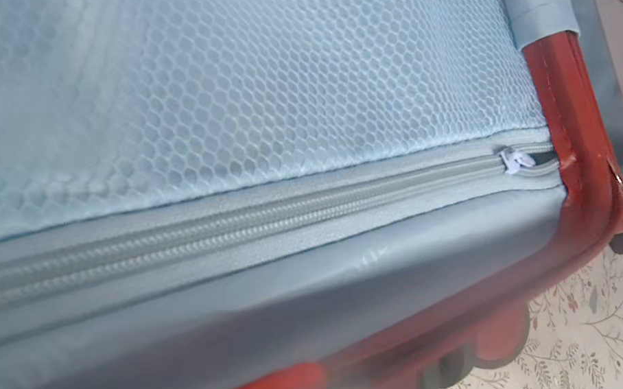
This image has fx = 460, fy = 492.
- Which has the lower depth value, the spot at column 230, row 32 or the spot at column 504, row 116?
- the spot at column 230, row 32
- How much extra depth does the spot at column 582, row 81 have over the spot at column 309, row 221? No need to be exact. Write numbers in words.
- five centimetres
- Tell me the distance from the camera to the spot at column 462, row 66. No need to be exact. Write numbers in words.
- eighteen centimetres
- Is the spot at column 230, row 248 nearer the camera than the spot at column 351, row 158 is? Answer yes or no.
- yes
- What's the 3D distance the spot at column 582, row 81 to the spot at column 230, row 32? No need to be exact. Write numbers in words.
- twelve centimetres
